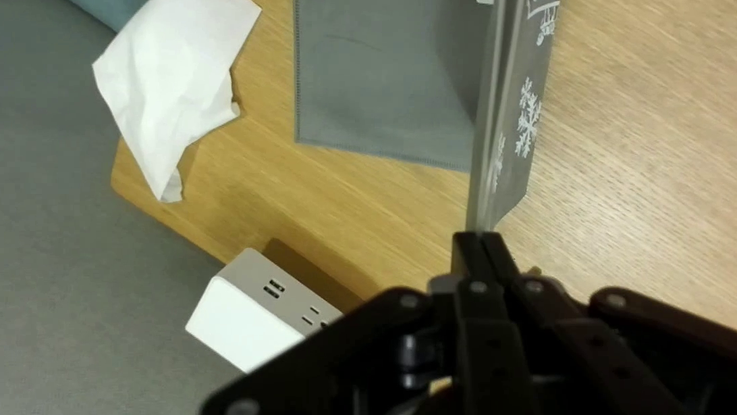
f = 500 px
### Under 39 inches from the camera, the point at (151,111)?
Yep

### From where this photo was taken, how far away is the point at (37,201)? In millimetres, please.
I'd say 525 millimetres.

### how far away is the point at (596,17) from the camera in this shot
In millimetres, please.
That's 286 millimetres.

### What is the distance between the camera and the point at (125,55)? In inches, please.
Roughly 16.0 inches from the viewpoint.

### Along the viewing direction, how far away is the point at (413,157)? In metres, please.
About 0.347 metres.

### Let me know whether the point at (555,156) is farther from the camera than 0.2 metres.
Yep

